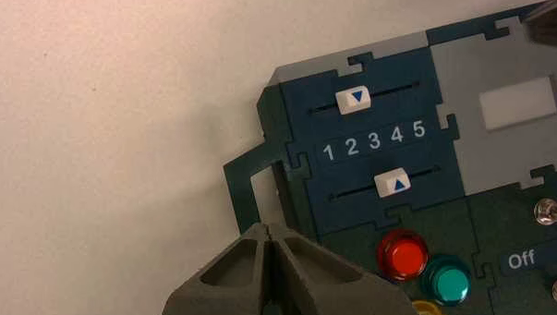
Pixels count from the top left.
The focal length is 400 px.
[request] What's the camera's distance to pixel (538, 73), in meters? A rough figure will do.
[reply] 0.28
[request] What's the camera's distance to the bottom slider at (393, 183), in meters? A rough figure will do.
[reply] 0.25
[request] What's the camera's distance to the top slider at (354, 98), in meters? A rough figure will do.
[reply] 0.25
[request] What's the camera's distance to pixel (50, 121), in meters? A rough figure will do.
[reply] 0.32
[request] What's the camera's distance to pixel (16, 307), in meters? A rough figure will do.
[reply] 0.31
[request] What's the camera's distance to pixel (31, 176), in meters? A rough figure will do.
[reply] 0.31
